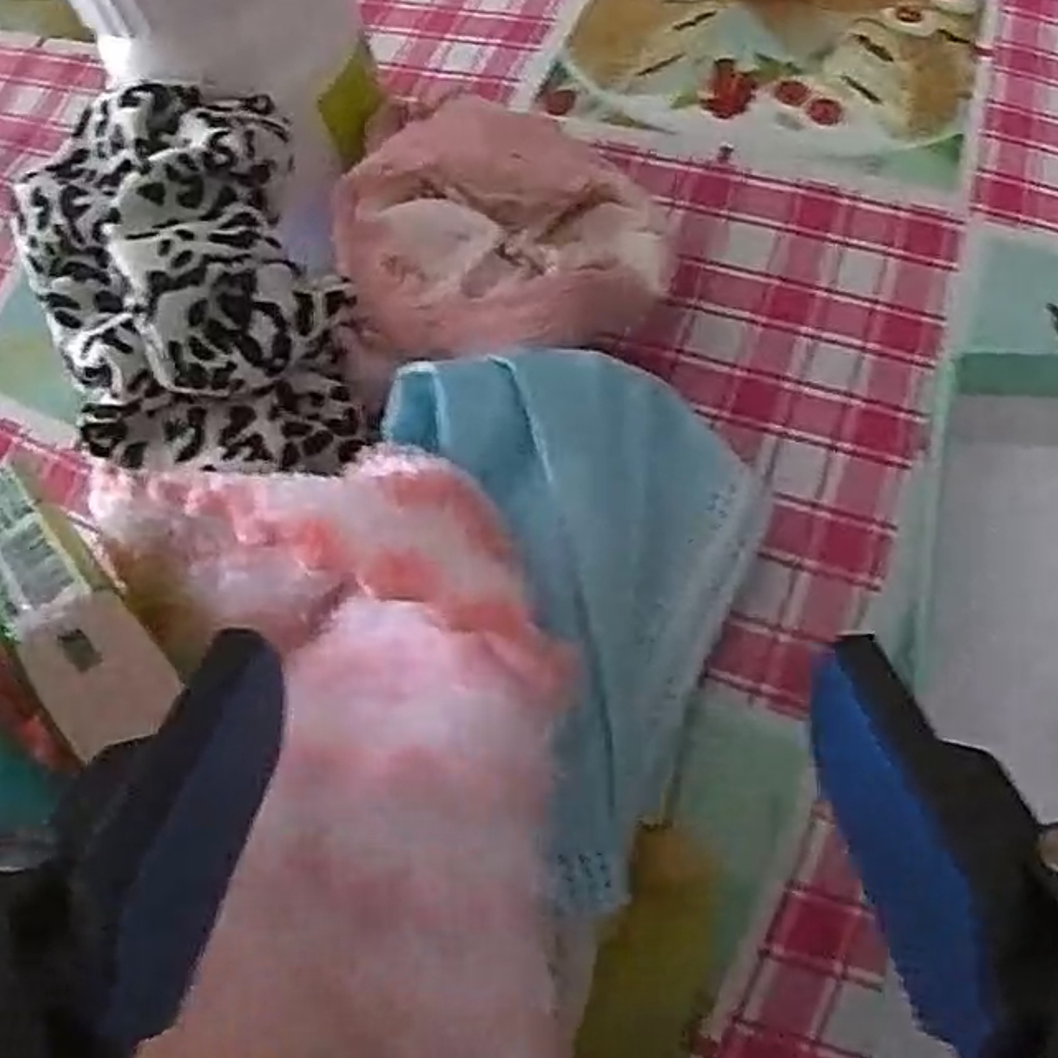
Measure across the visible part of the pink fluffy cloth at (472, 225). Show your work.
True size ≈ 6.4 cm
Opposite edges: (334, 239), (657, 207)
Apparent size = √((657 - 334)² + (239 - 207)²) = 325 px
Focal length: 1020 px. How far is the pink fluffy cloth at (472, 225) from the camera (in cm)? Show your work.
Distance = focal length × true size / apparent size = 1020 × 6.4 / 325 = 20.1 cm
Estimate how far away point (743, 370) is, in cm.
21.4
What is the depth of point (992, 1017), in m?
0.060
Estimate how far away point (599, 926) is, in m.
0.158
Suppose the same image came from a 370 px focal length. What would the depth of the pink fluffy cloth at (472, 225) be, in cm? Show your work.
Distance = focal length × true size / apparent size = 370 × 6.4 / 325 = 7.3 cm
